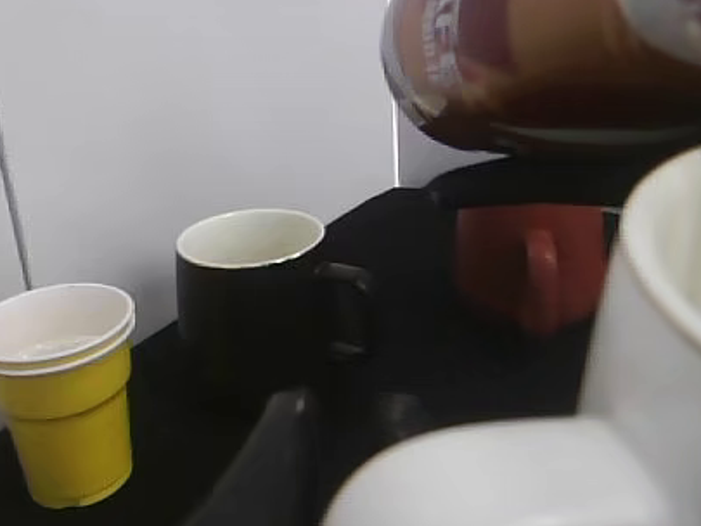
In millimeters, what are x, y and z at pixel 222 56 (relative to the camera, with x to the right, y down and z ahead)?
(-86, -139, 566)

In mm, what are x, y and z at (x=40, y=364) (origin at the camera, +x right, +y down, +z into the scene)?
(-130, 42, 357)

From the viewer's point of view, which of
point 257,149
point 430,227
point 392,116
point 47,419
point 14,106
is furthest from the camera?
point 392,116

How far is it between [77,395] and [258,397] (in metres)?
0.107

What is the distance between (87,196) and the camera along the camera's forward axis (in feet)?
1.590

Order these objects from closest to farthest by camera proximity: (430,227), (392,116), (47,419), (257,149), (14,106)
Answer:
1. (47,419)
2. (14,106)
3. (257,149)
4. (430,227)
5. (392,116)

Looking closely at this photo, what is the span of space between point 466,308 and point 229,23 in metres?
0.248

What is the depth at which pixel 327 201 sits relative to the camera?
711mm

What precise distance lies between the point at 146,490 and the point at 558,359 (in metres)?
0.238

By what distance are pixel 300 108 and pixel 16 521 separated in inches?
14.77

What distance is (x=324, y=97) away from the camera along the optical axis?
0.685 metres

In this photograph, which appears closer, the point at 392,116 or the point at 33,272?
the point at 33,272

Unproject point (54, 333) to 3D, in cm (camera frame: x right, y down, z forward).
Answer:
(-14.5, 3.4, 41.6)

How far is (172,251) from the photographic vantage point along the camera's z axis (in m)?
0.554

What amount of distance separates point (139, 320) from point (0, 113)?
162 millimetres

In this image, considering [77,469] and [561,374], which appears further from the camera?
[561,374]

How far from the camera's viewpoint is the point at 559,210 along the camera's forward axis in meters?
0.497

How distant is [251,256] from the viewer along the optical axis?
49.6 centimetres

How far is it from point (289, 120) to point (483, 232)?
0.664ft

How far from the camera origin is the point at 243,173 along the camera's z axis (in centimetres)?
60.6

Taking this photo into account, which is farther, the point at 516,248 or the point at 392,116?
the point at 392,116

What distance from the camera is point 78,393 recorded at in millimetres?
371

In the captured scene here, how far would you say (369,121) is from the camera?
75.5 cm
